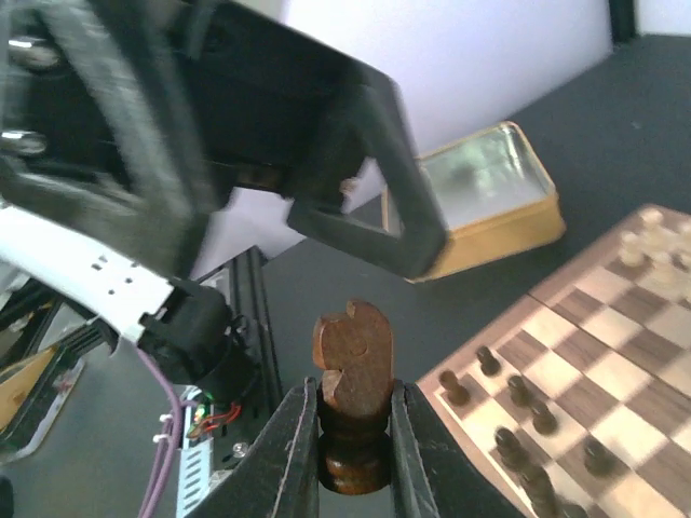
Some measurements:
Q1. Where along the depth axis is pixel [326, 159], counting from the camera?
(1) 0.292 metres (2) 0.551 metres (3) 0.082 metres (4) 0.155 metres
A1. 4

Q2. how far is it pixel [326, 159] to pixel [507, 273]
(1) 1.073 metres (2) 0.188 metres (3) 0.336 metres (4) 0.600 metres
A2. 3

Q3. How much more remote from the camera is pixel [313, 297] than pixel [387, 419]?
(1) 0.480 metres (2) 0.789 metres
A3. 1

Q4. How far are pixel [158, 230] and pixel [313, 297] from each other?
(1) 0.741 metres (2) 1.689 metres (3) 0.491 metres (4) 1.119 metres
A4. 3

Q5. what depth is pixel [507, 273] at
(1) 0.435 metres (2) 0.770 metres (3) 0.246 metres
A5. 1

Q6. Pixel [158, 230] is how far from the camera?
(1) 0.047 metres (2) 0.028 metres (3) 0.130 metres (4) 0.078 metres
A6. 4

Q7. Please compare pixel [419, 420] and pixel [430, 208] and say which is nearer to the camera.
(1) pixel [419, 420] (2) pixel [430, 208]
A7. 1

Q8. need distance pixel [430, 208] to pixel [387, 419]
(1) 0.027 metres (2) 0.059 metres
A8. 2

